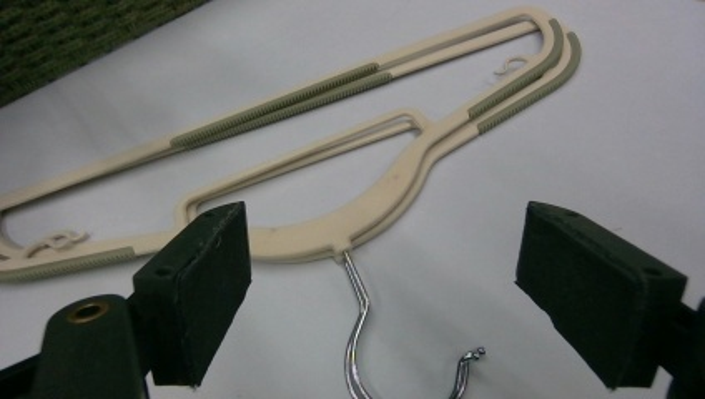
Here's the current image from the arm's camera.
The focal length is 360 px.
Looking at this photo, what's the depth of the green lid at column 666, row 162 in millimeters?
not in frame
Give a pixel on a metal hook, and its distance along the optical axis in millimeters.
column 358, row 330, 154mm
